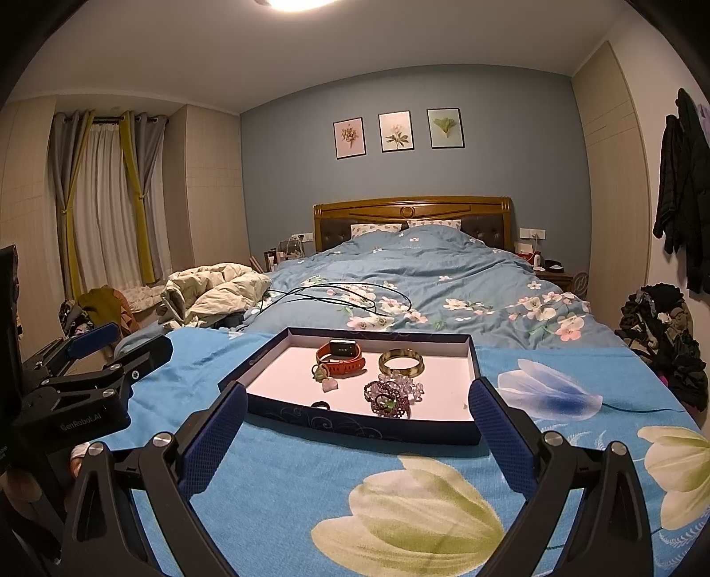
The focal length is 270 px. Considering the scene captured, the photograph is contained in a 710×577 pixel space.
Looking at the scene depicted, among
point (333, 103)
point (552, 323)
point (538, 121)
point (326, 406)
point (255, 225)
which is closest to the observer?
point (326, 406)

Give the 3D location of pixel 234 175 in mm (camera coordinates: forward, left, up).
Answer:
(2578, 1361, 1480)

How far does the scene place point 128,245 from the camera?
1844 millimetres

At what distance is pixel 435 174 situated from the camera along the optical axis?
6.859ft

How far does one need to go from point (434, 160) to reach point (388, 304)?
178.3cm

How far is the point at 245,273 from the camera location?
1126 millimetres

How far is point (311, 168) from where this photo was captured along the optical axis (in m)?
2.431

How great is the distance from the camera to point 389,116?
201.6cm

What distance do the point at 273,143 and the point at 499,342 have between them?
290.2 cm

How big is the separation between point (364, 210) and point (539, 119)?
6.219 ft

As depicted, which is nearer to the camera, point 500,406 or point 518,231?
point 500,406

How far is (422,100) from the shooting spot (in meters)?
1.864

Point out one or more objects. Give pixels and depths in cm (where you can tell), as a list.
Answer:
- orange-strapped watch (341, 357)
- small dark ring (320, 404)
- shallow navy cardboard tray (355, 428): 24.3 cm
- gold bangle (401, 362)

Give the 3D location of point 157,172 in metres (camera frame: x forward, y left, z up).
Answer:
(1.969, 2.025, 1.378)

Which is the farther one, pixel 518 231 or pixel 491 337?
pixel 518 231

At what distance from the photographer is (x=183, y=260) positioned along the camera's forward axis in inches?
89.91

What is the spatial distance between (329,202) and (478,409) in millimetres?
2638

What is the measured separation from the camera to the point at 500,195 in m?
1.955
